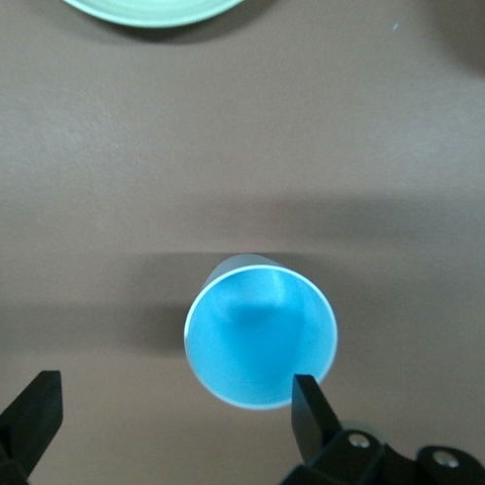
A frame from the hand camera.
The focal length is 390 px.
Question: Moving the blue cup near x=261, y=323 horizontally to reach the plate near x=130, y=15: right or left?
Answer: Left.

Question: As seen in the frame, should the plate near x=130, y=15 be carried up or down to reach the blue cup?
Answer: Down.

Question: Is a 0.1 metres forward movement of the gripper going to overshoot the plate near x=130, y=15 with the fingertips?
Answer: Yes.

